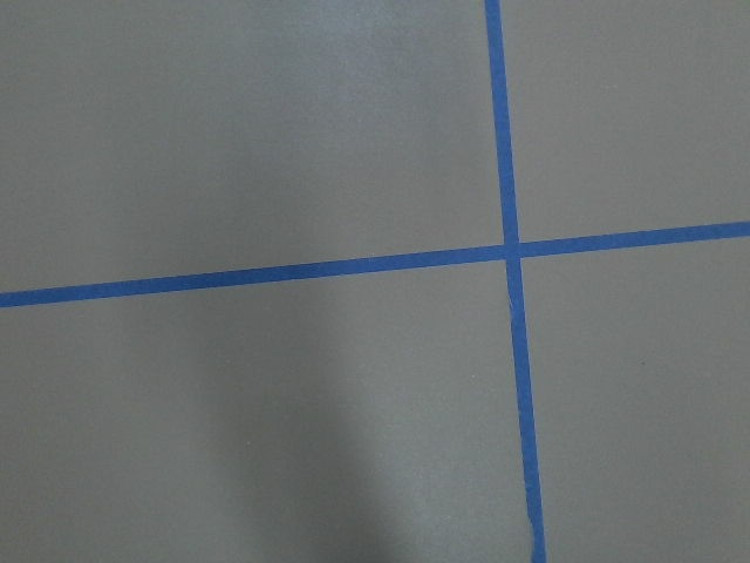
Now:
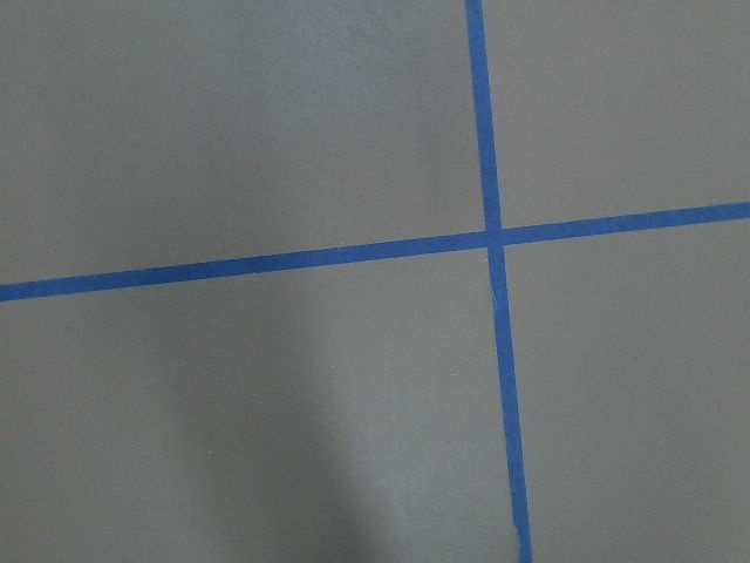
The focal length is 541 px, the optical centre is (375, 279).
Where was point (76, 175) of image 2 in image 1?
[134, 189]
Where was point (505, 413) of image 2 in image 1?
[521, 413]
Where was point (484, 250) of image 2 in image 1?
[503, 262]
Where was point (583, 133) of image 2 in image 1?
[594, 156]
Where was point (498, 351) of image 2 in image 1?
[515, 355]
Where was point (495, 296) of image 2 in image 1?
[512, 304]
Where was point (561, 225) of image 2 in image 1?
[574, 240]
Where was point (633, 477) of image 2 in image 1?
[640, 476]
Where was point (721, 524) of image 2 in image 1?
[724, 523]
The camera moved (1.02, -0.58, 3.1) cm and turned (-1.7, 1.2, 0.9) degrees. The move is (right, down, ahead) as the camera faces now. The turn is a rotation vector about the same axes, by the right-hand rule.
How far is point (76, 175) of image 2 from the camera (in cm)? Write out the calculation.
In image 1: (134, 189)
Lens distortion: small
Corrected for the turn = (134, 189) rotated by (1.7, -1.2, -0.9) degrees = (117, 175)
Disparity in x = 117 - 76 = 41 px
Pixels from centre = 117 - 375 = -258 px
Depth = (focal length × move right - pixels from centre × move ahead) / disparity = (541 × 1.02 - (-258) × 3.1) / 41 = (551.82 - (-799.8)) / 41 = 1351.62 / 41 = 33.0 cm
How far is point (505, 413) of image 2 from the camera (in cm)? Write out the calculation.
In image 1: (521, 413)
Lens distortion: small
Corrected for the turn = (521, 413) rotated by (1.7, -1.2, -0.9) degrees = (510, 393)
Disparity in y = 393 - 413 = -20 px
Pixels from centre = 393 - 279 = 114 px
Depth = (focal length × move down - pixels from centre × move ahead) / disparity = (541 × (-0.58) - 114 × 3.1) / (-20) = (-313.78 - 353.4) / (-20) = -667.18 / (-20) = 33.4 cm
